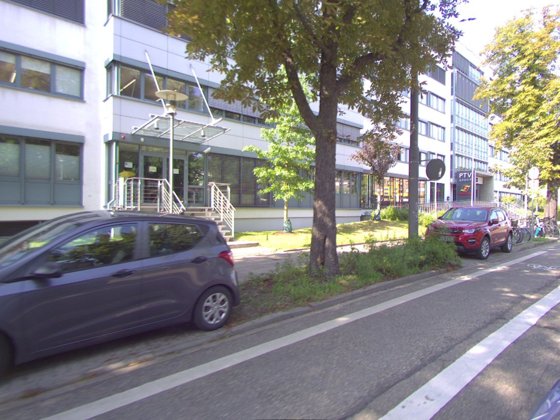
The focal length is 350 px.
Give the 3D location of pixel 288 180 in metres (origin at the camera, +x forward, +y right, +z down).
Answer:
(15.91, 0.40, -1.31)

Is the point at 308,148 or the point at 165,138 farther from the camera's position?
the point at 308,148

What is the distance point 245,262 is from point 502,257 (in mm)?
8416

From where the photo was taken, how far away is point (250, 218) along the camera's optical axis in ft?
60.9

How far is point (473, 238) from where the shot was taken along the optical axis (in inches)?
441

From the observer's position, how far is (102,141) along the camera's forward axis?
1519cm

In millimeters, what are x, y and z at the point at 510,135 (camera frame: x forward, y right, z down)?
(25155, 17191, -5329)

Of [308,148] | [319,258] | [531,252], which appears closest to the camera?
[319,258]

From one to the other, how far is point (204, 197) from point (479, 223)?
1170cm

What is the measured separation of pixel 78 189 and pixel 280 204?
9871 millimetres

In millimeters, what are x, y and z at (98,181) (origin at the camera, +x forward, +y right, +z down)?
(15306, -7817, -1189)

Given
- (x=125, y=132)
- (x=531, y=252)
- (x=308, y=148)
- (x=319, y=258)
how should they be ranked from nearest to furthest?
1. (x=319, y=258)
2. (x=531, y=252)
3. (x=125, y=132)
4. (x=308, y=148)

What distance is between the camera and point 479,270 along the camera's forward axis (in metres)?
8.50

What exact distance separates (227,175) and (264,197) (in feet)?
8.62

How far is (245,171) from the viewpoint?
18.7 meters

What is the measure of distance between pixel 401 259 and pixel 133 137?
1170cm

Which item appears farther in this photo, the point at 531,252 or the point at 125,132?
the point at 125,132

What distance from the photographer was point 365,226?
18.9 metres

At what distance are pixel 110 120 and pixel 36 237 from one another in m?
11.1

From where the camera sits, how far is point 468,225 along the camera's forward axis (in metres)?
10.6

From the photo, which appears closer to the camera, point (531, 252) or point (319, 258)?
point (319, 258)

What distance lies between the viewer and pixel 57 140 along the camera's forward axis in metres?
14.3

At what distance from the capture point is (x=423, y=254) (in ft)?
28.8
